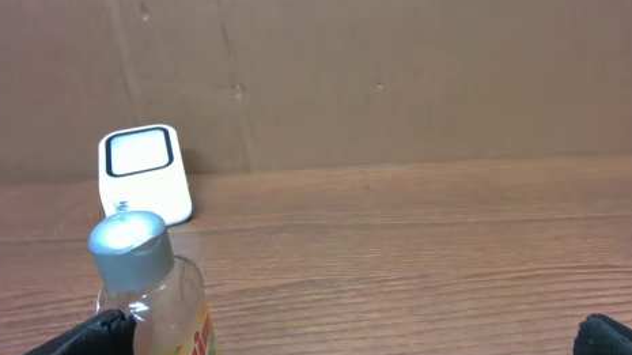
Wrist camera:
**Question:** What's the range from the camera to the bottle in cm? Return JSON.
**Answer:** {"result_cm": 18.9}

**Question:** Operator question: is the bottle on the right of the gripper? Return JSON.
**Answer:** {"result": false}

